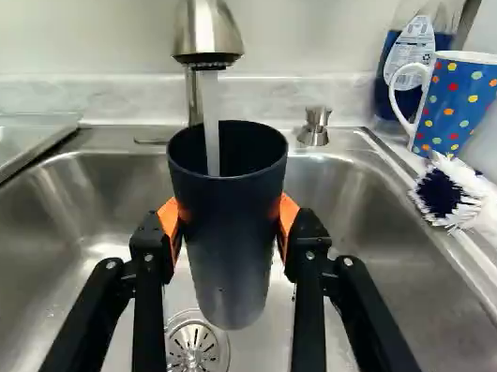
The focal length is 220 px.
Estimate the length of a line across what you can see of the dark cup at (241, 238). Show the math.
True size ≈ 16.6 cm
Opposite edges: (222, 121), (255, 319)
Apparent size = √((255 - 222)² + (319 - 121)²) = 201 px
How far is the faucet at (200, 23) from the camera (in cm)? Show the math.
True size ≈ 4.0 cm
Opposite edges: (174, 30), (231, 16)
Apparent size = √((231 - 174)² + (30 - 16)²) = 59 px
Depth = focal length × true size / apparent size = 220 × 4.0 / 59 = 14.9 cm
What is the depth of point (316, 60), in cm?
43.0
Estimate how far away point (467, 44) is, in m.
0.350
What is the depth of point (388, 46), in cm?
36.4
